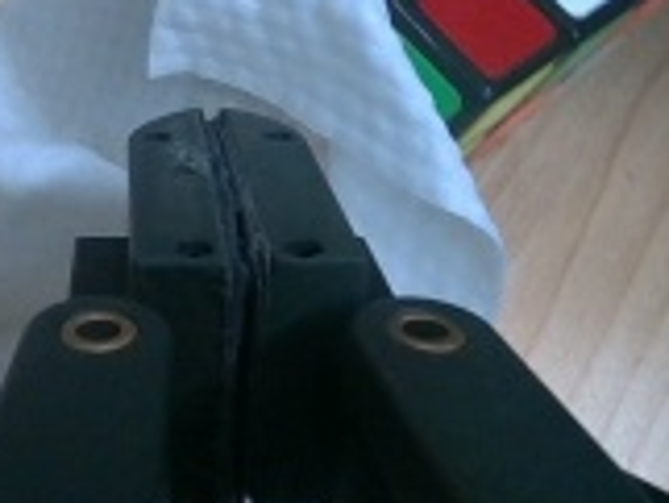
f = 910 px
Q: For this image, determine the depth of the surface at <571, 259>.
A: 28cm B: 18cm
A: B: 18cm
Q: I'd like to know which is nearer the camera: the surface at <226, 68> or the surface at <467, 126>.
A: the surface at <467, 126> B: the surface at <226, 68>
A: B: the surface at <226, 68>
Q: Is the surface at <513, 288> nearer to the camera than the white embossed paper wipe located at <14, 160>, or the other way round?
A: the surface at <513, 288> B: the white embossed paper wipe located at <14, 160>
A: B: the white embossed paper wipe located at <14, 160>
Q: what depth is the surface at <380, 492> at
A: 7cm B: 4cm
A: A: 7cm
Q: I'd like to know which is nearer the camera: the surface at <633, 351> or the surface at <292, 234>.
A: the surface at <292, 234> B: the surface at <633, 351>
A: A: the surface at <292, 234>
